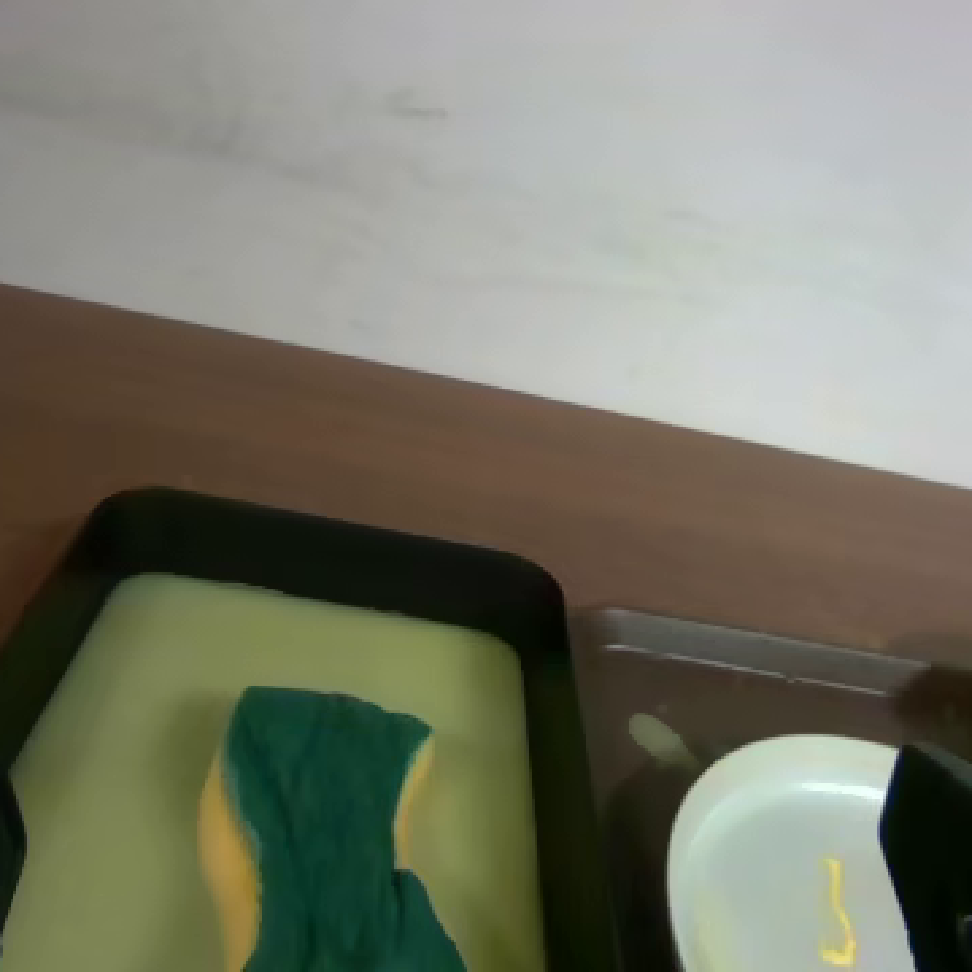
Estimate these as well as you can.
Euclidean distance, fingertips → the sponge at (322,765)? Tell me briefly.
18.6cm in a straight line.
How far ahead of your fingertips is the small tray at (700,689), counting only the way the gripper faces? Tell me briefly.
Around 23.9cm to go.
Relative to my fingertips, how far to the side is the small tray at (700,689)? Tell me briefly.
That's 10.8cm to the right.
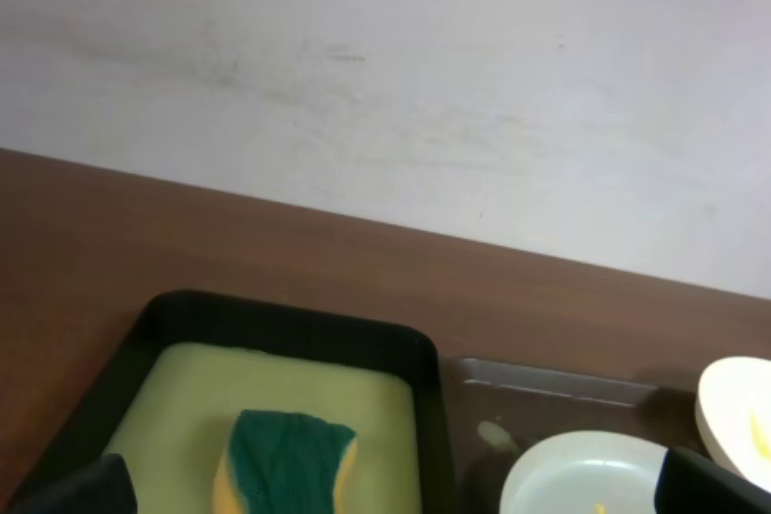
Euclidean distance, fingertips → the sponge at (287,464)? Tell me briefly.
18.4cm in a straight line.
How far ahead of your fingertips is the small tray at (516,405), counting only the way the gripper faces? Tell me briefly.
Around 24.4cm to go.
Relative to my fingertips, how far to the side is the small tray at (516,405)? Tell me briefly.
That's 8.7cm to the right.
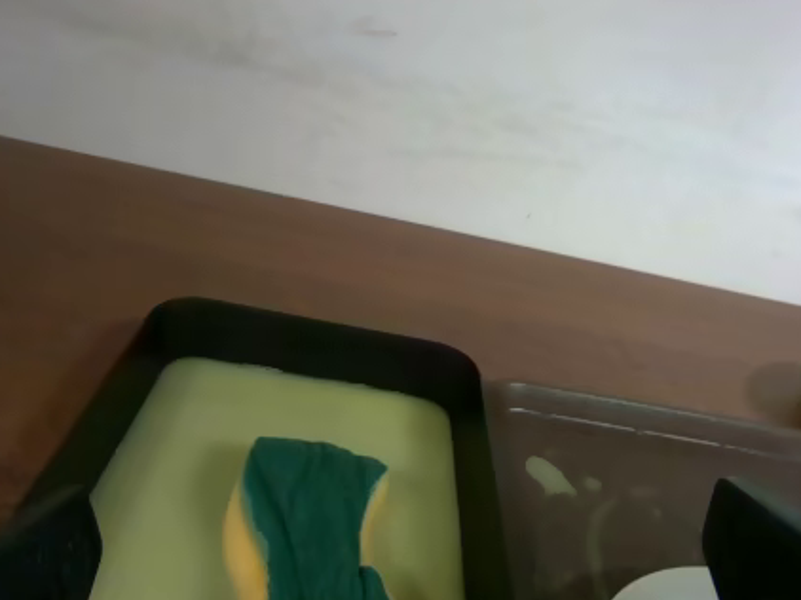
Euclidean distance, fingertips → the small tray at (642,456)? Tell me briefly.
33.8cm in a straight line.
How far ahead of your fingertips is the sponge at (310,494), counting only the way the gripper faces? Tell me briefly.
Around 13.2cm to go.
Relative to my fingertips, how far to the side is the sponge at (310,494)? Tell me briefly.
That's 4.1cm to the left.
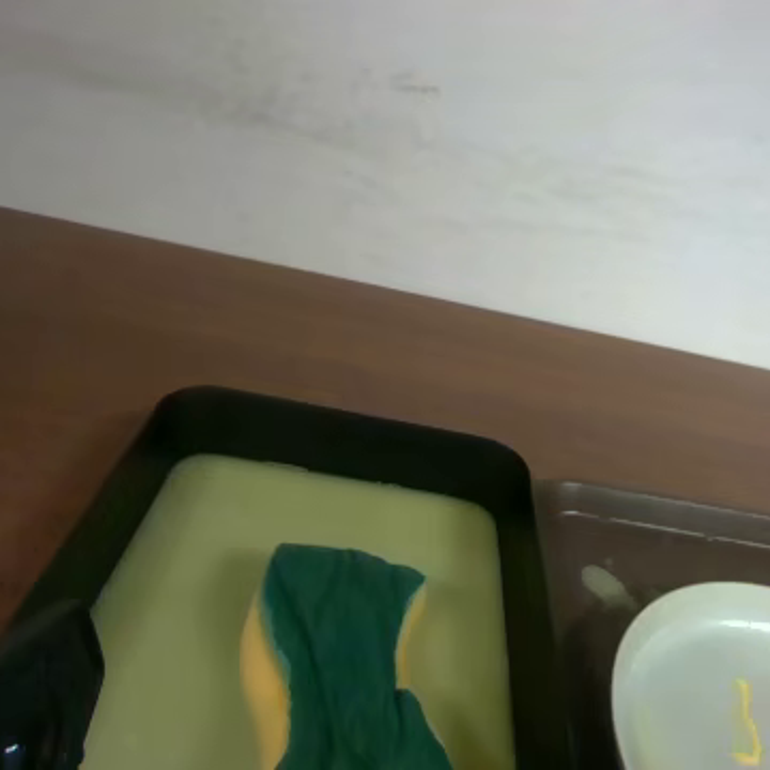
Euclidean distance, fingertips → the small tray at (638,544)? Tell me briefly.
32.1cm in a straight line.
